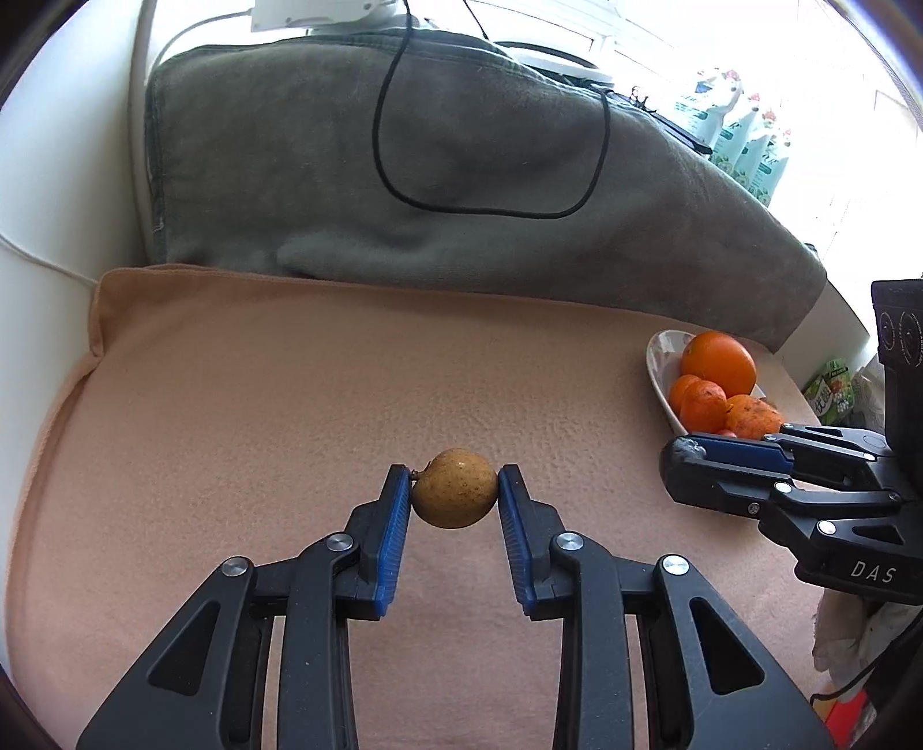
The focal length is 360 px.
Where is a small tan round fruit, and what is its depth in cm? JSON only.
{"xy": [453, 493], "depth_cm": 10.8}
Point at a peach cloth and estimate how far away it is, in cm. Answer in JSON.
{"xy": [229, 415], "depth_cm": 16.7}
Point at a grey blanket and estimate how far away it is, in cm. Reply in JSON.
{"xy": [264, 178], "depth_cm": 19.3}
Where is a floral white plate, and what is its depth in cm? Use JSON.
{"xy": [664, 347], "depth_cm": 27.3}
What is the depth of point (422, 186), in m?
0.207
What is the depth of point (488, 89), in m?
0.160
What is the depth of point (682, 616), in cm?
4.9
